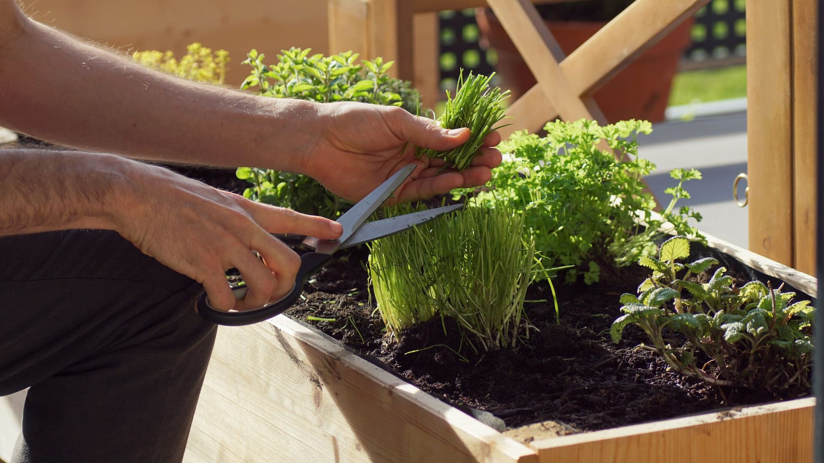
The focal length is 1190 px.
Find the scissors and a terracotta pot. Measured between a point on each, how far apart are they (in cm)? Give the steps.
Scissors: pixel (328, 248), depth ≈ 87.5 cm
Terracotta pot: pixel (616, 92), depth ≈ 224.7 cm
Offset across the image ≈ 52.3 cm
Depth offset = 224.7 - 87.5 = 137.2 cm
Total distance = sqrt(offset across the image^2 + depth offset^2) = sqrt(52.3^2 + 137.2^2) = 146.8 cm
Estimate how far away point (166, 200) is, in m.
0.81
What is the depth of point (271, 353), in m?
0.97
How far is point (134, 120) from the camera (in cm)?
101.5
